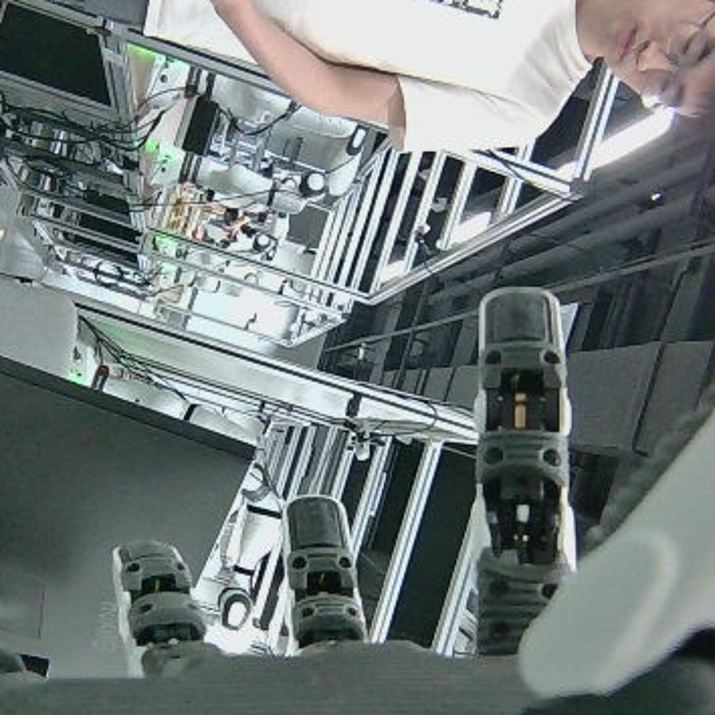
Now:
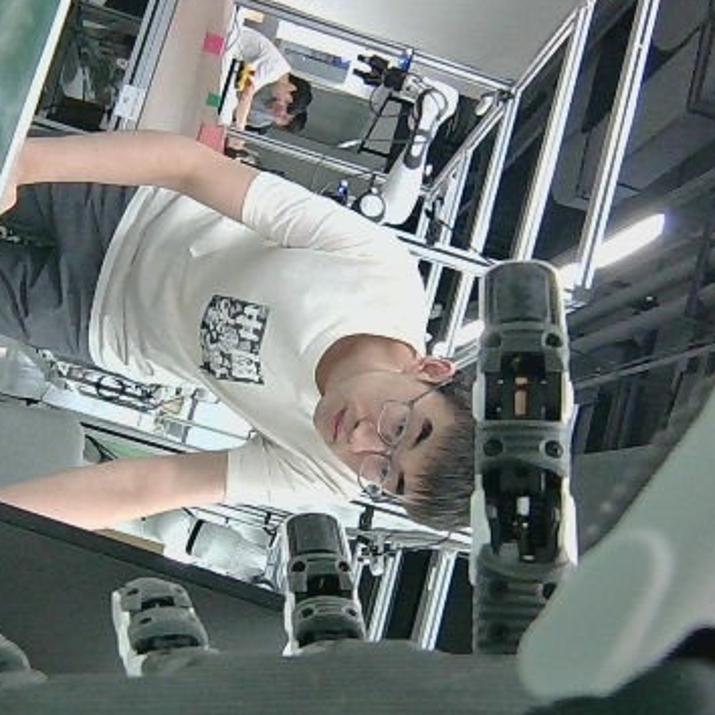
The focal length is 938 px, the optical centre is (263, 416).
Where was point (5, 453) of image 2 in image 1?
out of view
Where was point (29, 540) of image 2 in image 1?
[4, 383]
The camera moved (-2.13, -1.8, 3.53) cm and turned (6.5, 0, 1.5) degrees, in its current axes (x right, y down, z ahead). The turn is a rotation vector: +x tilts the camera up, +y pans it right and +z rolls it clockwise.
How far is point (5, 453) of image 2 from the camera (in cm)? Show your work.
In image 1: out of view, so can't triangulate
Depth ≈ 193.9 cm
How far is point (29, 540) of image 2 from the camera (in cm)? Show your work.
In image 1: (4, 383)
Lens distortion: small
With the camera's turn undone = (4, 383) rotated by (-6.5, 0, -1.5) degrees = (4, 496)
Shift in y = 496 - 540 = -44 px
Pixels from centre = 496 - 416 = 80 px
Depth = (focal length × move down - pixels from centre × move ahead) / shift = (938 × (-1.8) - 80 × 3.53) / (-44) = (-1688.4 - 282.4) / (-44) = -1970.8 / (-44) = 44.8 cm
